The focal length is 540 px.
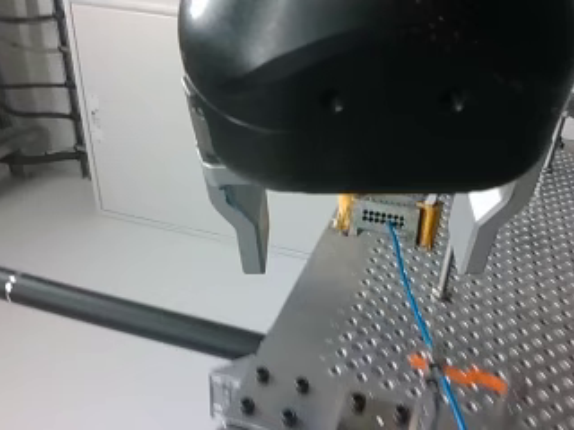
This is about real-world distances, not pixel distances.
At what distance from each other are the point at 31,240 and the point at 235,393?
1562 mm

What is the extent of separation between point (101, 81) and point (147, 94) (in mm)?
152

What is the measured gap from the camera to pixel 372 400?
0.381m

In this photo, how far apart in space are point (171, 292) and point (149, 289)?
0.064 metres

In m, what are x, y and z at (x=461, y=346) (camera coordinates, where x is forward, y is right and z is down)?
(0.438, 0.143, 0.108)

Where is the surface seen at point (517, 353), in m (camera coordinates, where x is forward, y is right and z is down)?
(0.434, 0.188, 0.113)

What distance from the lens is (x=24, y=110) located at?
202.1 centimetres

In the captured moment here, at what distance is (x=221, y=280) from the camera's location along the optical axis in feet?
5.309

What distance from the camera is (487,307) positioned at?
485 mm

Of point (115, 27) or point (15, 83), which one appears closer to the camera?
point (115, 27)

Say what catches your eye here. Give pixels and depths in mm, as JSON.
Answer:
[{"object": "orange clip", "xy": [463, 378], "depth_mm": 408}]

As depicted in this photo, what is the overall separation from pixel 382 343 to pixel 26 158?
193.4 centimetres

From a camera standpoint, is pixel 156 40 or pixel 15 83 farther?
pixel 15 83

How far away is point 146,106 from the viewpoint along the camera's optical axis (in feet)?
5.442

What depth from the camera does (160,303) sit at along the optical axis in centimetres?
151.3

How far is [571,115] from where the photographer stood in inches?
26.98

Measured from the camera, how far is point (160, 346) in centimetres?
137.1

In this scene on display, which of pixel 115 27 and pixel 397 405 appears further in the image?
pixel 115 27
